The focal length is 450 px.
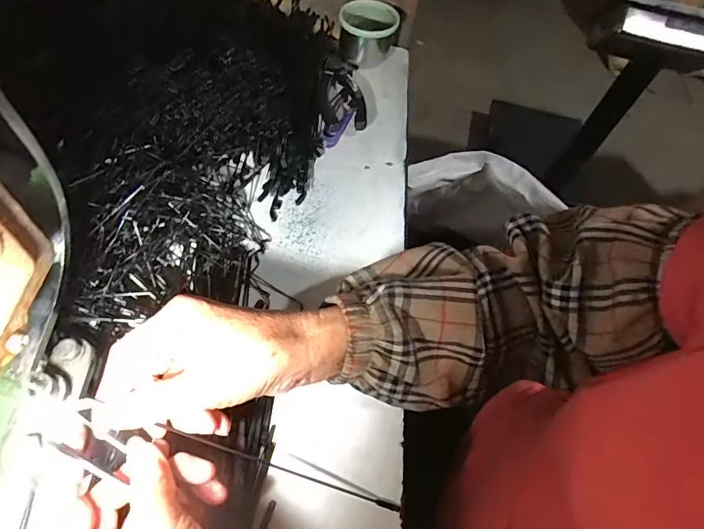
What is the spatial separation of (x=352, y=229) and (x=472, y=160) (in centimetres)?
53.8

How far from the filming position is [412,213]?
105.6 cm

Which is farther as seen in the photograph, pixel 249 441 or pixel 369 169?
pixel 369 169

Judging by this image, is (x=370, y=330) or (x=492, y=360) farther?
(x=492, y=360)

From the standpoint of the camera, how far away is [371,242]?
1.339ft

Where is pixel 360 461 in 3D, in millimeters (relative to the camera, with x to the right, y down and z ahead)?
(5, 133, 313)

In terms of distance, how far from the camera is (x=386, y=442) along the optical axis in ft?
1.051

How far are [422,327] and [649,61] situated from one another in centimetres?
98.0

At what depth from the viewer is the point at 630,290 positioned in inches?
10.59

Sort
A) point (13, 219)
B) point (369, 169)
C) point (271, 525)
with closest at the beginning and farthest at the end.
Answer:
point (13, 219), point (271, 525), point (369, 169)

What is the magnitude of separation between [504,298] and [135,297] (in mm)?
280

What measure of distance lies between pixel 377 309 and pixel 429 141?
4.762 feet

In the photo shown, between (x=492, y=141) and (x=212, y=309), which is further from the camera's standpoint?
(x=492, y=141)

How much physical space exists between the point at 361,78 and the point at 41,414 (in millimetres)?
457

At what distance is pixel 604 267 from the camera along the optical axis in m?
0.290

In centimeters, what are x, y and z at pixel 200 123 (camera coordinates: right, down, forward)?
(-13.8, -12.9, 39.1)

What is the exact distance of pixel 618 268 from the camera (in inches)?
11.02

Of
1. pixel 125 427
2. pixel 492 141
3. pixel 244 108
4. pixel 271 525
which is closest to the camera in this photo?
pixel 125 427

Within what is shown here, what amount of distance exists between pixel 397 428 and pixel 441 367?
6.1 cm

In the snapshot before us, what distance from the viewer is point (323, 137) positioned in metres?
0.463

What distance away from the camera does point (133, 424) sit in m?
0.254

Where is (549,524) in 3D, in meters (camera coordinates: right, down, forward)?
(0.111, 0.147, 0.273)

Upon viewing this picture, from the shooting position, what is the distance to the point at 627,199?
1887 mm
